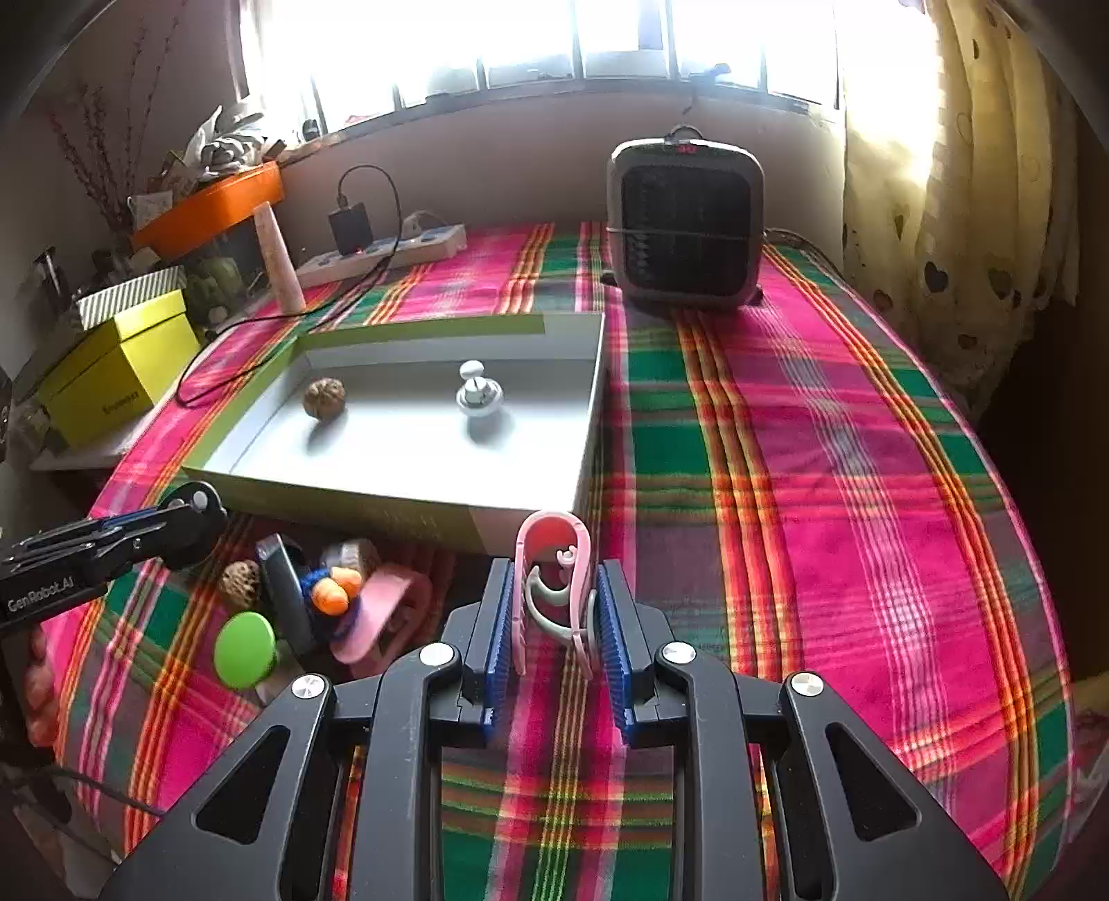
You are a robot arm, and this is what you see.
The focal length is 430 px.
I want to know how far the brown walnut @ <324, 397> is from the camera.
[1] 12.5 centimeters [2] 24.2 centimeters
2
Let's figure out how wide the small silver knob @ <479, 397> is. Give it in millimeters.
23 millimeters
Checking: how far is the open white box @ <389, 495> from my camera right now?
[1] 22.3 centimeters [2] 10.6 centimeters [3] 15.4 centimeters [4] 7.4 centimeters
3
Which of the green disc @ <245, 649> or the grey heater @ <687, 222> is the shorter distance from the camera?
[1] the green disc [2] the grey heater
1
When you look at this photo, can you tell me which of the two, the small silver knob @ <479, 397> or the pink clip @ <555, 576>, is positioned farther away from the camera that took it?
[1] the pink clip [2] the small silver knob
2
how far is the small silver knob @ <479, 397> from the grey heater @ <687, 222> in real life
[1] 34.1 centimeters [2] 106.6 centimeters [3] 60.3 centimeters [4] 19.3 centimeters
4
